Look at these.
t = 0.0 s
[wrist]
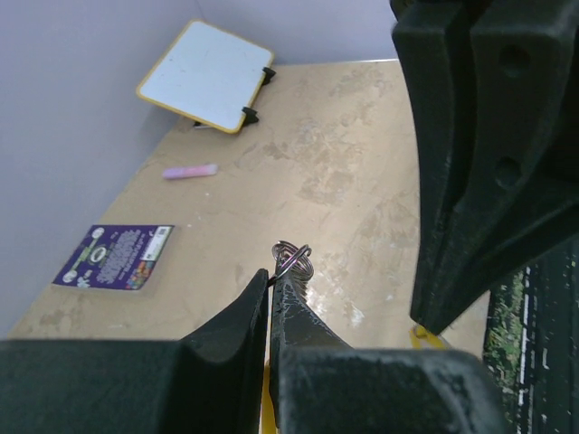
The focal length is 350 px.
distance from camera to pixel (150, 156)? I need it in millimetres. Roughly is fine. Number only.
783
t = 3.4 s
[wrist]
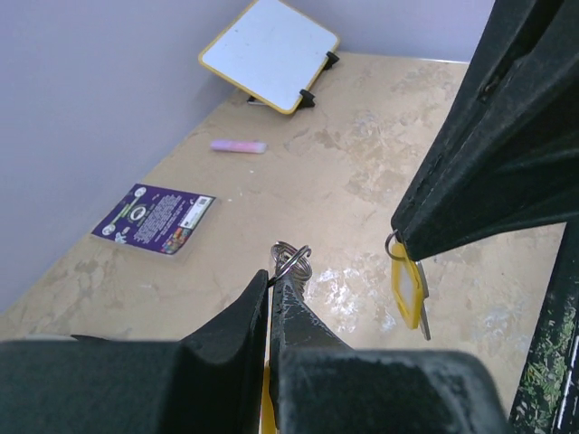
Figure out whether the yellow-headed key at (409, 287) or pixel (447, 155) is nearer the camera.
pixel (447, 155)
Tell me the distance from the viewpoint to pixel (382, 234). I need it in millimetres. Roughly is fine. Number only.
499
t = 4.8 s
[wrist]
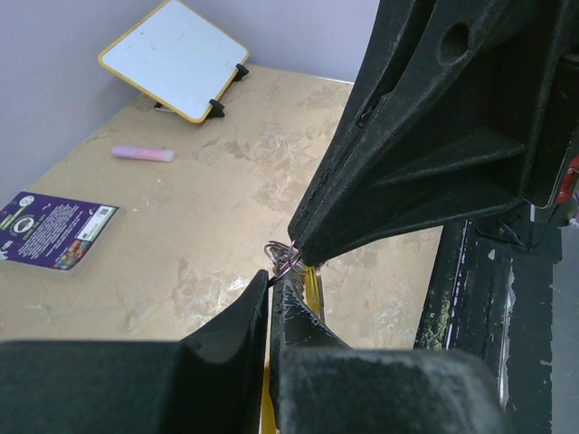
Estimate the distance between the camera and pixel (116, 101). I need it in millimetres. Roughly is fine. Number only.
762
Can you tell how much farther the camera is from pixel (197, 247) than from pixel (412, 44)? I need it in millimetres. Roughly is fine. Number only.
427
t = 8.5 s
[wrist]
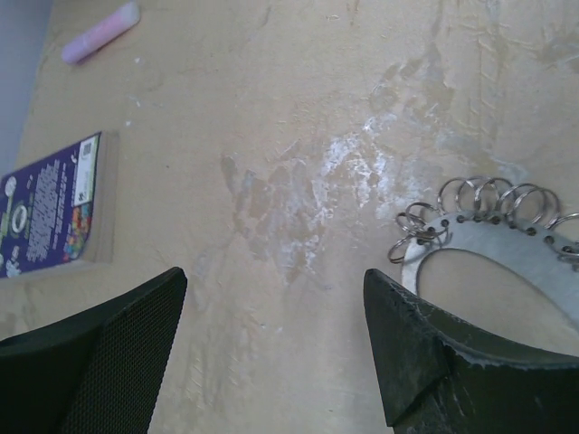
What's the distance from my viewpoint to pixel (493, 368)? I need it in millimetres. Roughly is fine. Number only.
59
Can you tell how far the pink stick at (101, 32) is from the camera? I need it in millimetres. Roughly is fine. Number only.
387
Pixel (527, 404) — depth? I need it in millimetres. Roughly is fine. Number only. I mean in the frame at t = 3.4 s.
356
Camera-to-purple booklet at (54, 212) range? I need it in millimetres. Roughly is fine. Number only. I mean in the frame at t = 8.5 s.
347
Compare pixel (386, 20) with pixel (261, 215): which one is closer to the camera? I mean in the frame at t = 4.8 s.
pixel (386, 20)
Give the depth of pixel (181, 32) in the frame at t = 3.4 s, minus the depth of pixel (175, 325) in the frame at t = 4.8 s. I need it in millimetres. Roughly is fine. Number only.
248
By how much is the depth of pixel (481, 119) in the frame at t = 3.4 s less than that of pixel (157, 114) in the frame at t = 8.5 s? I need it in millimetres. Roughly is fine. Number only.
239
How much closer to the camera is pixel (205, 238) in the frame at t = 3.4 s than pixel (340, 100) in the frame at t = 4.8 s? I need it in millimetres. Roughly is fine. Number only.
166
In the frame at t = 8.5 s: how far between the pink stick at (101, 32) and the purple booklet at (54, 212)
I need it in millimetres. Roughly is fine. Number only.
207
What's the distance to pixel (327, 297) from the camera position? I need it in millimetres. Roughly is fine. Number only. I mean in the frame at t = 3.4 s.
460
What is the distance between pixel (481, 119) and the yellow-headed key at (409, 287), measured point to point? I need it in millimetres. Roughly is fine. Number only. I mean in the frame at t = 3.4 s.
62
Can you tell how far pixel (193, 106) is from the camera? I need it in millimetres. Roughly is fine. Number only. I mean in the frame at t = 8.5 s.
308
